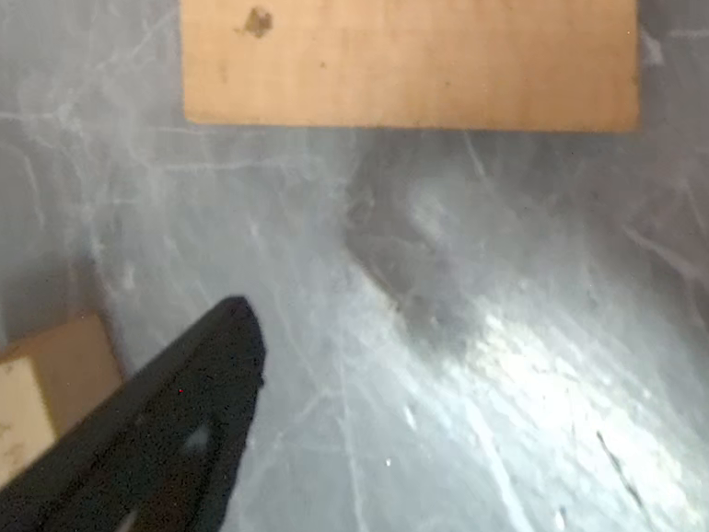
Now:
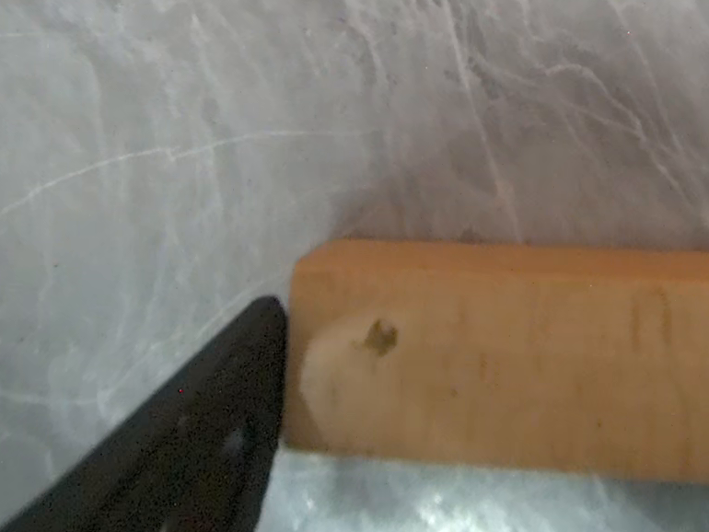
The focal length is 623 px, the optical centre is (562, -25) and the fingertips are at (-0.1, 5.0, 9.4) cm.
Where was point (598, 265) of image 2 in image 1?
out of view
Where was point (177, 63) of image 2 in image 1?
out of view
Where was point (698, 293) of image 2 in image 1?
out of view
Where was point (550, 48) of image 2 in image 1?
out of view
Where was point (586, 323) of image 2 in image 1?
out of view
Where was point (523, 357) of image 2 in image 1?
[380, 31]
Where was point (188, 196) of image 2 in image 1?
out of view
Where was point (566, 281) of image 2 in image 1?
out of view
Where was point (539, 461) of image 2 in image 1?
[397, 118]
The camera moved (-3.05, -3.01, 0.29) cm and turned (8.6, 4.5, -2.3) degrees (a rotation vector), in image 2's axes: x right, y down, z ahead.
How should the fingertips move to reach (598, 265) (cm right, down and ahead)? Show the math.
In image 1: out of view, so can't triangulate
Depth by eye ≈ 9.6 cm
Right of the camera ≈ 0.5 cm
Down from the camera ≈ 4.2 cm
From the fingertips = (right, down, depth) - fingertips = (0.5, 4.2, 9.6) - (-0.1, 5.0, 9.4) = (0.6, -0.8, 0.2) cm
Between the fingers? maybe
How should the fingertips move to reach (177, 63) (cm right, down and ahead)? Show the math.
In image 1: out of view, so can't triangulate
Depth by eye ≈ 11.4 cm
Right of the camera = (x - centre x) * depth / focal length = (177 - 562) * 11.4 / 623 = -7.0 cm
Down from the camera = (y - centre y) * depth / focal length = (63 - (-25)) * 11.4 / 623 = 1.6 cm
From the fingertips = (right, down, depth) - fingertips = (-7.0, 1.6, 11.4) - (-0.1, 5.0, 9.4) = (-6.9, -3.4, 2.0) cm
Between the fingers? no
